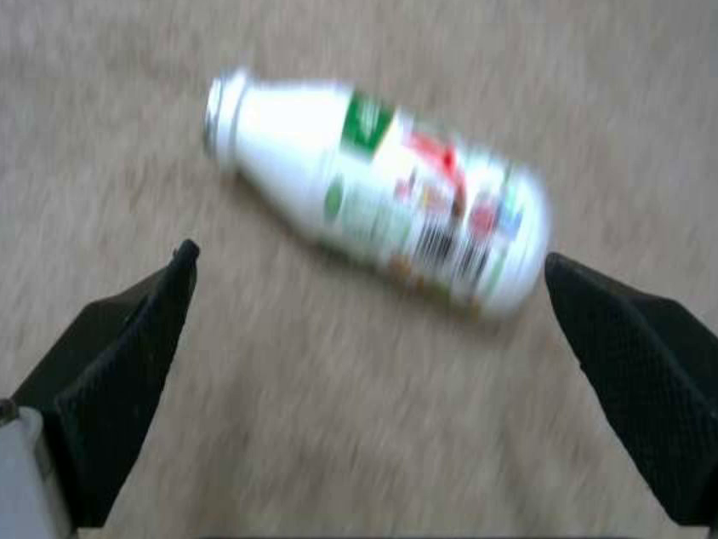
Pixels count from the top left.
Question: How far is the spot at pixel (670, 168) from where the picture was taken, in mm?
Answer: 299

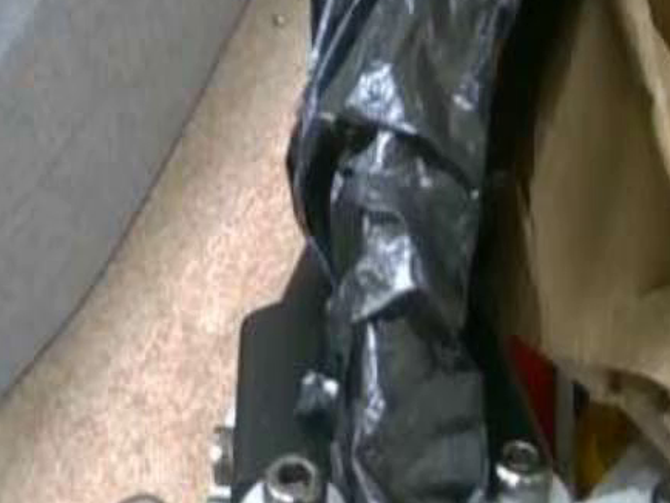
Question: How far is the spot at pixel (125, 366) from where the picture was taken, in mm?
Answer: 515

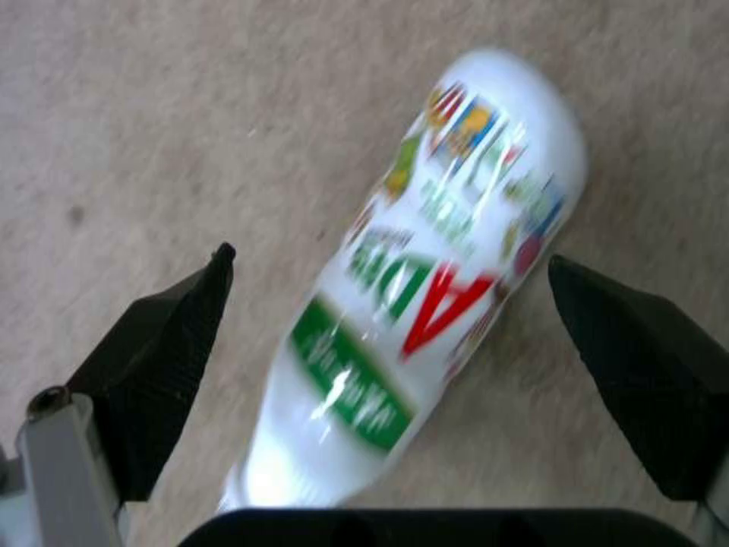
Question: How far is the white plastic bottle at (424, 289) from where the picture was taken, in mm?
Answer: 108

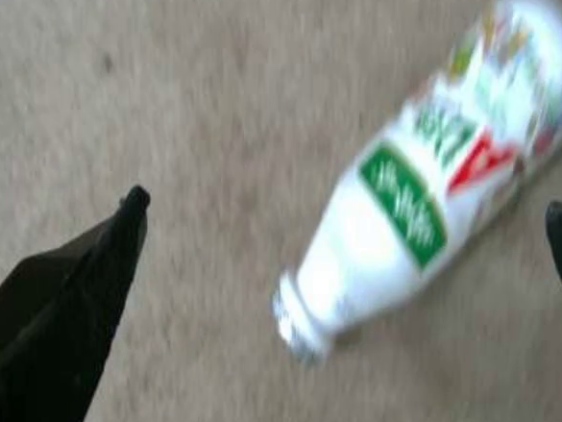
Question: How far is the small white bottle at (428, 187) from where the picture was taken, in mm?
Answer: 190

